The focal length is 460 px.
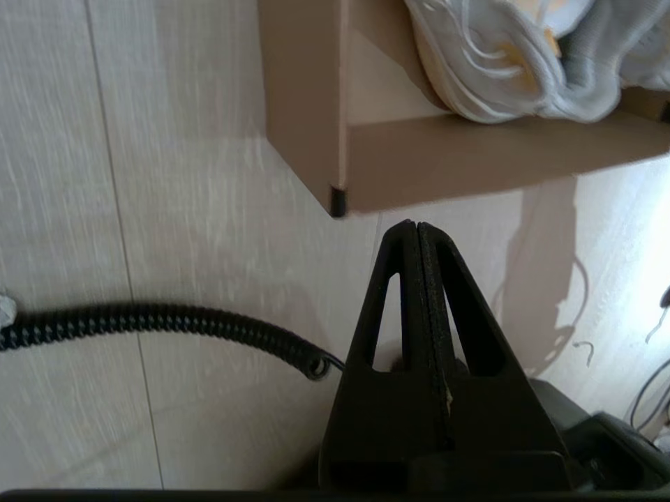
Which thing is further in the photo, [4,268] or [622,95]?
[622,95]

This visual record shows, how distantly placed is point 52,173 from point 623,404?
3.746 ft

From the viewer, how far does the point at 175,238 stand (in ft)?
1.064

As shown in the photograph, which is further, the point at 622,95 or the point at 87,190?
the point at 622,95

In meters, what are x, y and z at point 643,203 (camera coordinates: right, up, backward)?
(0.408, 0.063, -0.558)

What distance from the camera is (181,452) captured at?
43.3 cm

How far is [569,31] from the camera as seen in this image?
0.261 m

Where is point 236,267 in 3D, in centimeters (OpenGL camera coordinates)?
(-7.5, -1.3, -35.7)

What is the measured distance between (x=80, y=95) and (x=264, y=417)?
1.081ft

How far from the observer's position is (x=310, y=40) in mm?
208

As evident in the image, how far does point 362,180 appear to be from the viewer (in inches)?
10.06

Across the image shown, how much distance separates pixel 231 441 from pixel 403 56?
15.23 inches

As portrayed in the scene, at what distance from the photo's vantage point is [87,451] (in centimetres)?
38.7

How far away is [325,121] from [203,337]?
23.5 centimetres

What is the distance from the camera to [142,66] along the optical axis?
26.4 cm

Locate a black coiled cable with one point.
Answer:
(139, 321)

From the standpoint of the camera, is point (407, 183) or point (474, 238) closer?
point (407, 183)

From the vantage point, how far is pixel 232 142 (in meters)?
0.307
